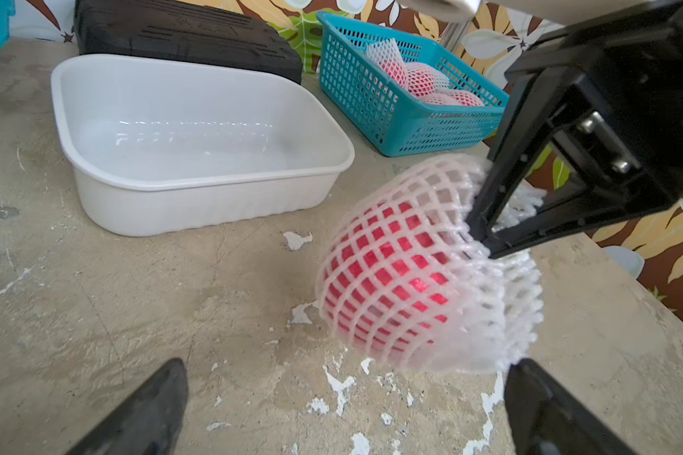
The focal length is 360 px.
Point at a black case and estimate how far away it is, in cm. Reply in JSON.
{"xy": [125, 22], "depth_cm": 36.2}
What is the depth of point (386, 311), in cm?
16.2
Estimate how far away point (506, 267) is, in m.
0.160
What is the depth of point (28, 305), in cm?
21.2
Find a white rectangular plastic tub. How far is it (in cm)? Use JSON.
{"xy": [192, 144], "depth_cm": 36.9}
